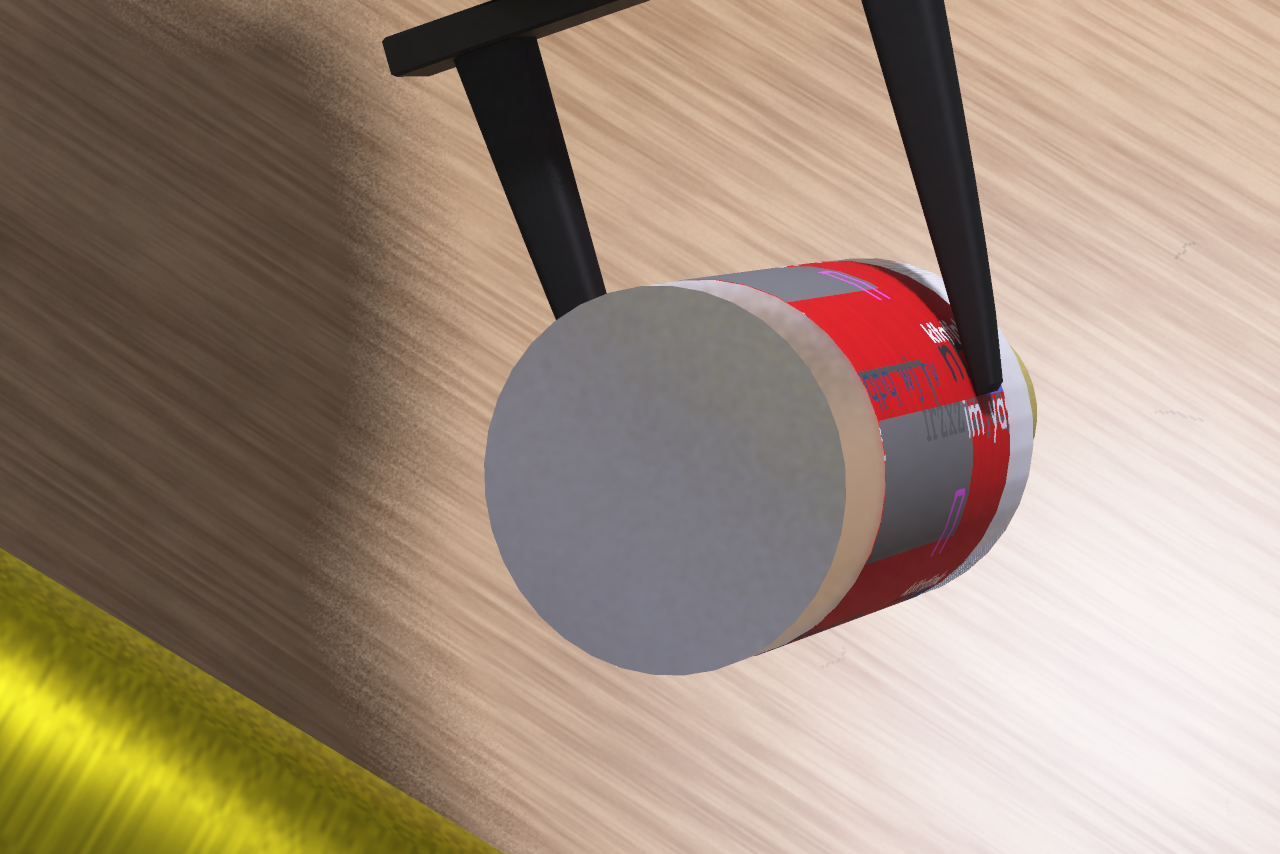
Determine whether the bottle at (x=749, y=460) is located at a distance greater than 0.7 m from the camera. no
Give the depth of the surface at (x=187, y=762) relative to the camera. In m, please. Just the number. 0.348
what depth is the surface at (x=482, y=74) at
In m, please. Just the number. 0.594
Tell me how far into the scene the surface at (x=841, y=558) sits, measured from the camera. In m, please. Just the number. 0.526
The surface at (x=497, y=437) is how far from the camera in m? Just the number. 0.540
